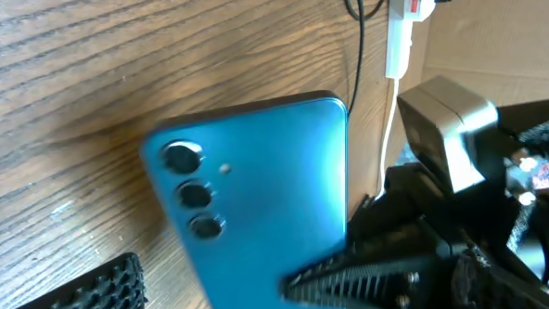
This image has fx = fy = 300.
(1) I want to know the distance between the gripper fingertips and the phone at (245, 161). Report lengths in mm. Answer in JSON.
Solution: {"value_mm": 41}
